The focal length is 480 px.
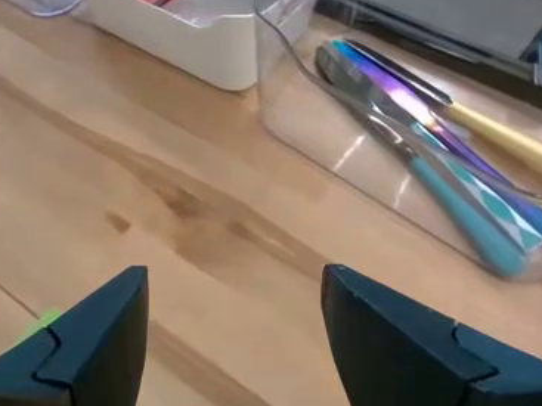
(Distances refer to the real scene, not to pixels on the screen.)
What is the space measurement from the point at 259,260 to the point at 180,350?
0.078 m

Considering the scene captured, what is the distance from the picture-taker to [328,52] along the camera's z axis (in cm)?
42.5

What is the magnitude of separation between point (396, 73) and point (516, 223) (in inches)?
6.04

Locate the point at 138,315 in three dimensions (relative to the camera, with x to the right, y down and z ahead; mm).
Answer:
(-25, 21, 89)

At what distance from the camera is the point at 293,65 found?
420 millimetres

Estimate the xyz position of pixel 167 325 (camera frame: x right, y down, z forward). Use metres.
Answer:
(-0.064, 0.076, 0.292)

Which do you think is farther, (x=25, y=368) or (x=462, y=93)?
(x=462, y=93)

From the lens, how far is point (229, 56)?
362 millimetres

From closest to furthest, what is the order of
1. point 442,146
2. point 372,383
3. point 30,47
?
point 372,383
point 442,146
point 30,47

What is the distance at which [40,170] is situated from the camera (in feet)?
1.117

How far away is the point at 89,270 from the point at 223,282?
0.089 m

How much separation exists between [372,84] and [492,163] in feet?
0.352

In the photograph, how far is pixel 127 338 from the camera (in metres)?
0.081

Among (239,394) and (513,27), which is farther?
(513,27)

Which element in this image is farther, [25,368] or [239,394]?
[239,394]

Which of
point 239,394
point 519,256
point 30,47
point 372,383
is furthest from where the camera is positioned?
point 30,47

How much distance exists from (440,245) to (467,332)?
276mm

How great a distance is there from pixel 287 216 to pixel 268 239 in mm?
23

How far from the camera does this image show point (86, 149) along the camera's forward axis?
35.4cm

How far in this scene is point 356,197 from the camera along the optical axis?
357 mm

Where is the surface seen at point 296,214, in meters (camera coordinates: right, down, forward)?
(0.016, 0.008, 0.343)

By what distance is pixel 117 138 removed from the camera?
36.3 centimetres

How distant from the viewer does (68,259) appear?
1.005ft
